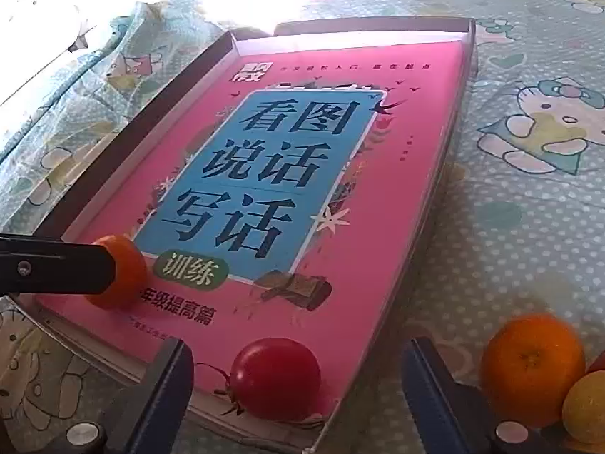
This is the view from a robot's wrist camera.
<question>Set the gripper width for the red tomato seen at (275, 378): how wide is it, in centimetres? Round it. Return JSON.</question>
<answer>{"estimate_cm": 3}</answer>
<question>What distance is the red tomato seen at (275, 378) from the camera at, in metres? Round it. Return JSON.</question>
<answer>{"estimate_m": 0.15}</answer>
